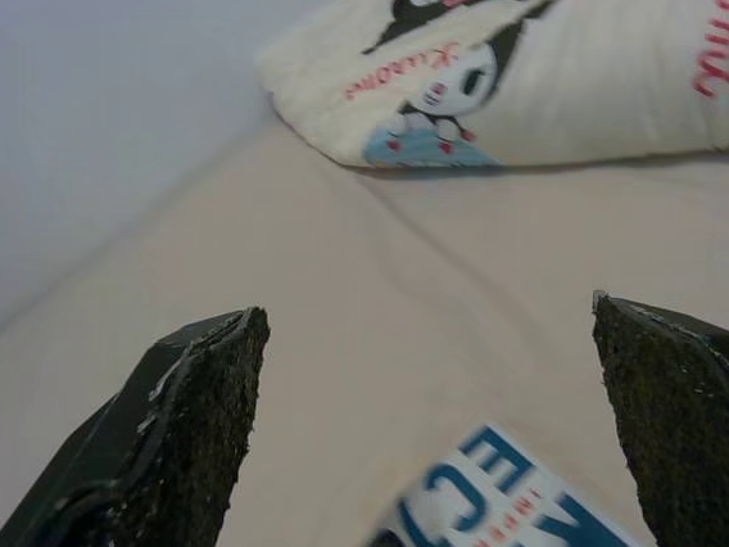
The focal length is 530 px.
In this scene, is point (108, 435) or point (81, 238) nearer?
point (108, 435)

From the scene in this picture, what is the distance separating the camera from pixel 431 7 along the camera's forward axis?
0.694 metres

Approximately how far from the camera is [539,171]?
0.460 metres

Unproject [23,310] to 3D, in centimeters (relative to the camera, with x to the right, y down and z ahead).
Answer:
(-53.0, 5.7, 83.0)

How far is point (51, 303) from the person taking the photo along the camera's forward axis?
0.806m

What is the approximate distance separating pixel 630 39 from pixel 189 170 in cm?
66.9

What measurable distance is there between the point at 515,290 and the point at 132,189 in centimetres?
66.2

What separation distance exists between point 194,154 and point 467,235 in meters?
0.549

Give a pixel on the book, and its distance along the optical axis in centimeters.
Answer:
(505, 516), 28.7 centimeters

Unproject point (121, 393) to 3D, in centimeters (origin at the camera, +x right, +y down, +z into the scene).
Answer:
(-3.2, 1.6, 6.9)

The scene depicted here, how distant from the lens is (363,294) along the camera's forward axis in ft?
1.519

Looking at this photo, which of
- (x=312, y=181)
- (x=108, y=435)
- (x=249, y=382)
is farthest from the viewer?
(x=312, y=181)

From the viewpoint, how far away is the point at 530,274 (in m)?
0.396

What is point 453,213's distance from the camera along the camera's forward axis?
18.80 inches

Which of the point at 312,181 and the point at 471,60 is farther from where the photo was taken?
the point at 312,181

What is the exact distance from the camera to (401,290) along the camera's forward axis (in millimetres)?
446

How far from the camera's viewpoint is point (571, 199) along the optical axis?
42.3 cm

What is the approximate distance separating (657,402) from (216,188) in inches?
30.03
